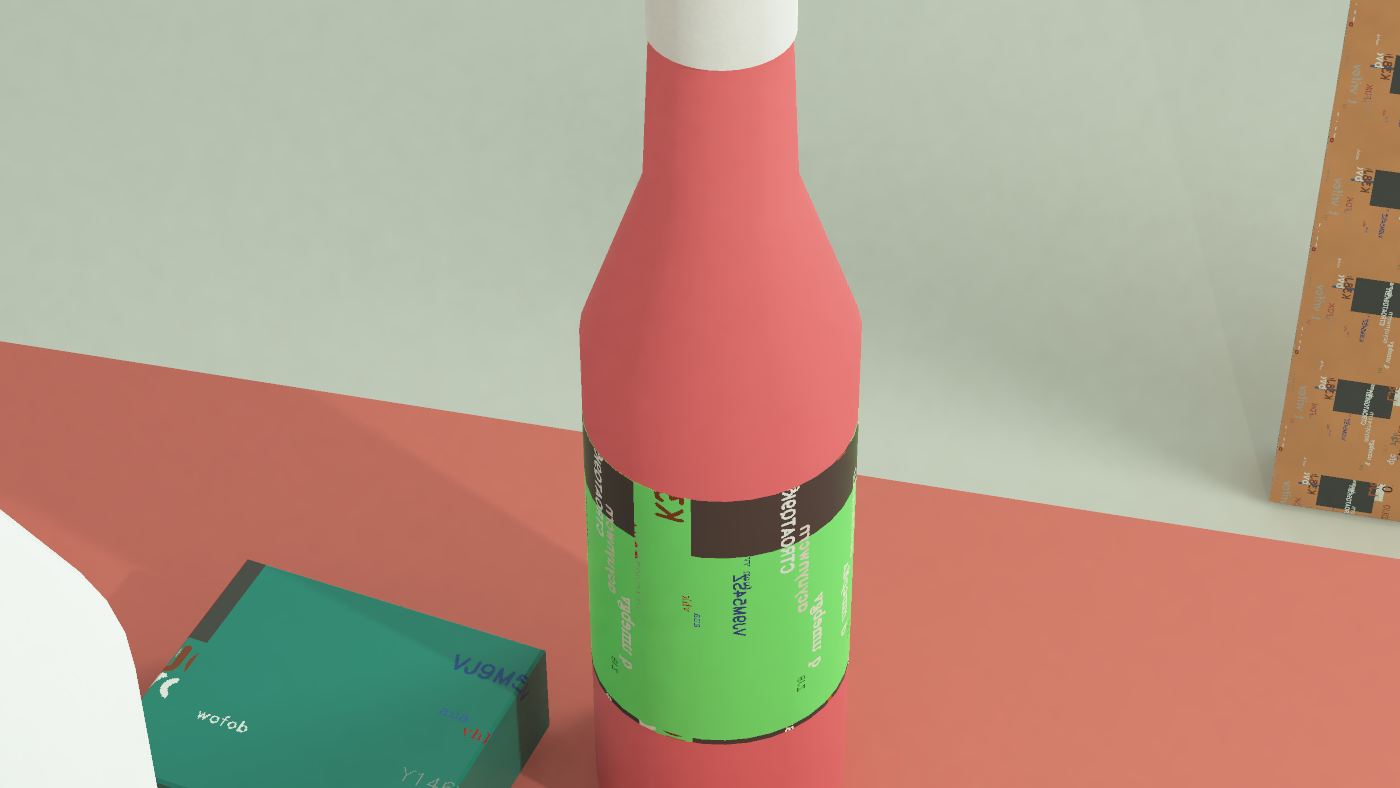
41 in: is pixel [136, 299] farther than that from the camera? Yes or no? yes
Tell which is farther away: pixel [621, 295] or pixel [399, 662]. pixel [399, 662]
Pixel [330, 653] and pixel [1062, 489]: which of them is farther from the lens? pixel [1062, 489]
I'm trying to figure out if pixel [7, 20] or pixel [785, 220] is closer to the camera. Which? pixel [785, 220]
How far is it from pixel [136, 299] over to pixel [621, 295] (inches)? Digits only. 65.7
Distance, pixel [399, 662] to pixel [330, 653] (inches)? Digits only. 0.7
